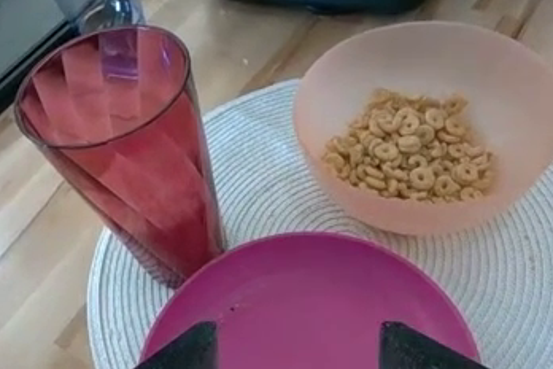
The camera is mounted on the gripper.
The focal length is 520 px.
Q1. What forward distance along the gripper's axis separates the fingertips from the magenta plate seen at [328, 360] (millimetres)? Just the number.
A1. 177

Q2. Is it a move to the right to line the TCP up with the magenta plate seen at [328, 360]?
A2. Yes.

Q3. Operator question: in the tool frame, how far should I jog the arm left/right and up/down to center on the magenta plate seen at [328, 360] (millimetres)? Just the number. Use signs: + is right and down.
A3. (36, 114)

